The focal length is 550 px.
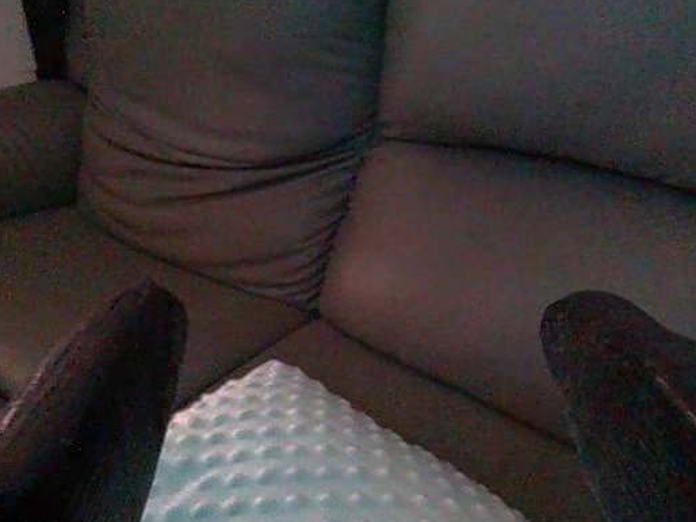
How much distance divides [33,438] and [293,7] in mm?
669

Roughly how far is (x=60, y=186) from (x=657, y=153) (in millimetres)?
914

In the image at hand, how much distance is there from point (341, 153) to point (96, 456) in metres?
0.683

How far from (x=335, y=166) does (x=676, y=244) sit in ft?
1.306

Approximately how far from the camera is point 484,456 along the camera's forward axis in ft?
1.803

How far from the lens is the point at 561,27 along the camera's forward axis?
0.505 metres

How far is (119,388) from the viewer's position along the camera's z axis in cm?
7.1

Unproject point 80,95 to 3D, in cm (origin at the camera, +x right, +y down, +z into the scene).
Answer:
(-49.5, -30.5, 100.8)

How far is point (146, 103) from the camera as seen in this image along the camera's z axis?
0.802 metres

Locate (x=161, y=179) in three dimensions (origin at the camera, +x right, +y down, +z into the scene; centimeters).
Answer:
(-27.6, -12.0, 81.1)

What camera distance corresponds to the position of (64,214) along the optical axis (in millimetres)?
924

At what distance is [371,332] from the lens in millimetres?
678

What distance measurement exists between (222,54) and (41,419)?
714 mm

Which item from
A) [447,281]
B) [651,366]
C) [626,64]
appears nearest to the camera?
[651,366]

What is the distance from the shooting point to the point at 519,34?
0.529m

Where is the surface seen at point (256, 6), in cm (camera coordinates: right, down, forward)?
(-10.9, -30.2, 66.0)

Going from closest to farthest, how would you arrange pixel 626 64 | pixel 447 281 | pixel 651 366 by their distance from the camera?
pixel 651 366 → pixel 626 64 → pixel 447 281

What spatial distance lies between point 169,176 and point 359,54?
1.082ft

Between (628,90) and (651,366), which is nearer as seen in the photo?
(651,366)

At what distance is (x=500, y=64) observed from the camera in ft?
1.802

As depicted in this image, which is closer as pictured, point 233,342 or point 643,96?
point 643,96

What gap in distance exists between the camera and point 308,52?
0.669 m
